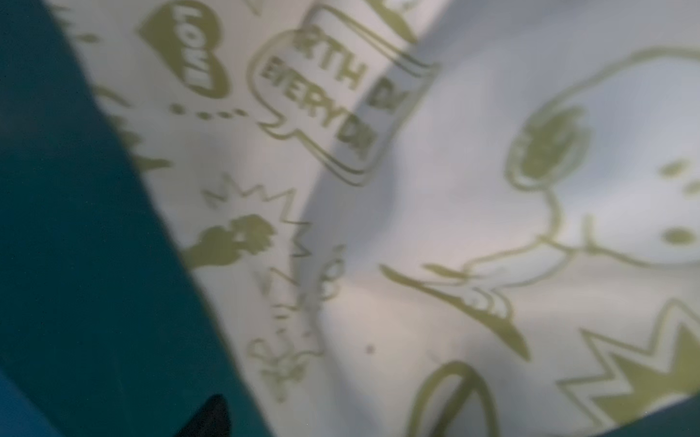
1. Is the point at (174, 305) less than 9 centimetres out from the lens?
No.
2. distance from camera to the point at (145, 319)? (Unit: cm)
Around 20.8 centimetres.
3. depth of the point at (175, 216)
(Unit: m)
Around 0.183 metres.
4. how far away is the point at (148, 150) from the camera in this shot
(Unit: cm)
Around 17.8 centimetres.
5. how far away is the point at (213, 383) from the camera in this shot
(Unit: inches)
Around 8.1 inches.
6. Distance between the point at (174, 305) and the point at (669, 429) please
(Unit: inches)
Around 10.1 inches.
